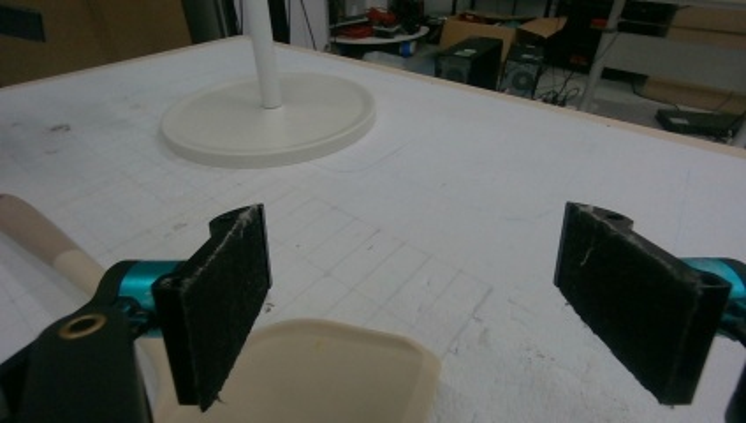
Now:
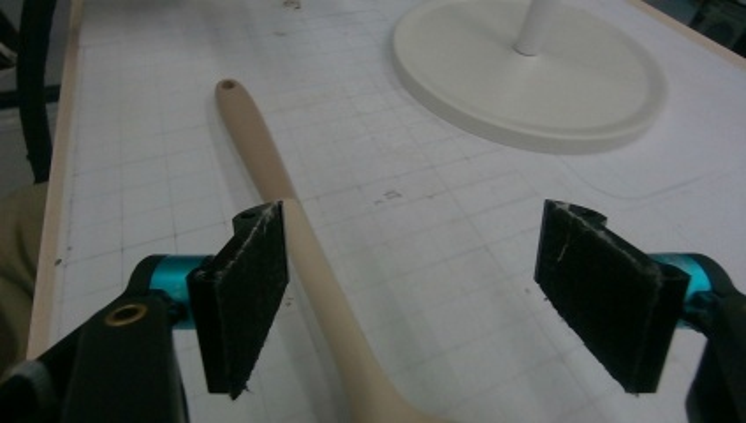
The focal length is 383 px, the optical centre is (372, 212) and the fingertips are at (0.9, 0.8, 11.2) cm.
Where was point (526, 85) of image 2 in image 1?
[276, 125]
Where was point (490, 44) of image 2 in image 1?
[244, 109]
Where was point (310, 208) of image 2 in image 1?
[104, 260]
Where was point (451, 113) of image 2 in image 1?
[220, 160]
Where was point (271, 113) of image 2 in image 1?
[53, 208]
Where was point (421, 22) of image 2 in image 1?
[185, 110]
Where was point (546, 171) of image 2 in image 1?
[302, 173]
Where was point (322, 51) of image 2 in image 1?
[98, 153]
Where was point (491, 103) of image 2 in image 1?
[250, 143]
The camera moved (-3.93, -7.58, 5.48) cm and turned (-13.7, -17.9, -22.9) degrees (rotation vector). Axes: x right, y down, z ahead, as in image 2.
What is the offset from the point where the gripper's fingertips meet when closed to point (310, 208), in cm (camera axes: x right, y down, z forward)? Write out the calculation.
Same point in image 1: (104, 260)
Lens distortion: small
Corrected for the turn = (104, 260) rotated by (13.7, 17.9, 22.9) degrees = (267, 96)
Parallax in y = 96 - 208 = -112 px
Pixels from centre = 96 - 212 = -116 px
Depth = (focal length * move down - pixels from centre * move ahead) / parallax = (383 * (-7.58) - (-116) * 5.48) / (-112) = (-2903.14 - (-635.68)) / (-112) = -2267.46 / (-112) = 20.2 cm
Right of the camera = (x - centre x) * depth / focal length = (310 - 372) * 20.2 / 383 = -3.3 cm
Down from the camera = (y - centre y) * depth / focal length = (208 - 212) * 20.2 / 383 = -0.2 cm
From the fingertips = (right, down, depth) - fingertips = (-3.3, -0.2, 20.2) - (0.9, 0.8, 11.2) = (-4.2, -1.0, 9.0) cm
Between the fingers? no
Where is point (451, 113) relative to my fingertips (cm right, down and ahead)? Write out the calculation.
Same point in image 1: (220, 160)
Lens distortion: small
Corrected for the turn = (220, 160) rotated by (13.7, 17.9, 22.9) degrees = (388, 36)
Parallax in y = 36 - 113 = -77 px
Pixels from centre = 36 - 212 = -176 px
Depth = (focal length * move down - pixels from centre * move ahead) / parallax = (383 * (-7.58) - (-176) * 5.48) / (-77) = (-2903.14 - (-964.48)) / (-77) = -1938.66 / (-77) = 25.2 cm
Right of the camera = (x - centre x) * depth / focal length = (451 - 372) * 25.2 / 383 = 5.2 cm
Down from the camera = (y - centre y) * depth / focal length = (113 - 212) * 25.2 / 383 = -6.5 cm
From the fingertips = (right, down, depth) - fingertips = (5.2, -6.5, 25.2) - (0.9, 0.8, 11.2) = (4.3, -7.3, 14.0) cm
Between the fingers? no
